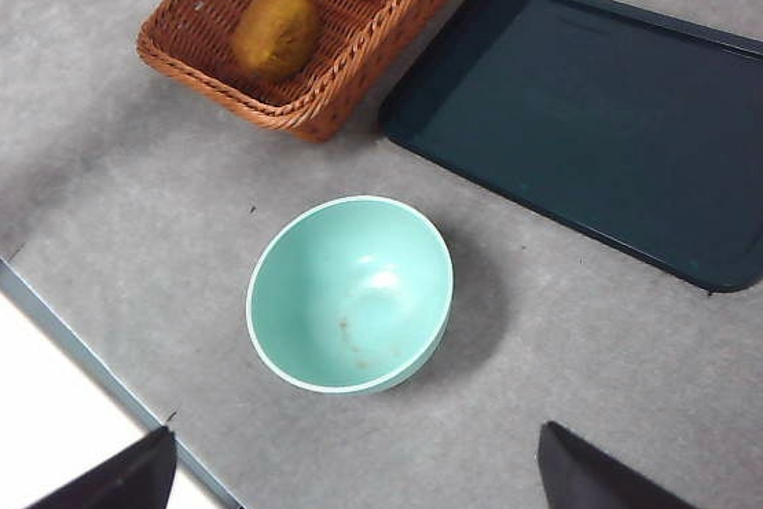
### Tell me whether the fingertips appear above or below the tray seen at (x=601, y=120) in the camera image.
In the camera image, the fingertips are below the tray seen at (x=601, y=120).

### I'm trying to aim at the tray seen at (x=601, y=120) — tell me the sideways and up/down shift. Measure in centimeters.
About 16 centimetres to the right and 3 centimetres up.

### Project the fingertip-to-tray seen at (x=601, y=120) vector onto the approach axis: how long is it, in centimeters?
That'd be 31 centimetres.

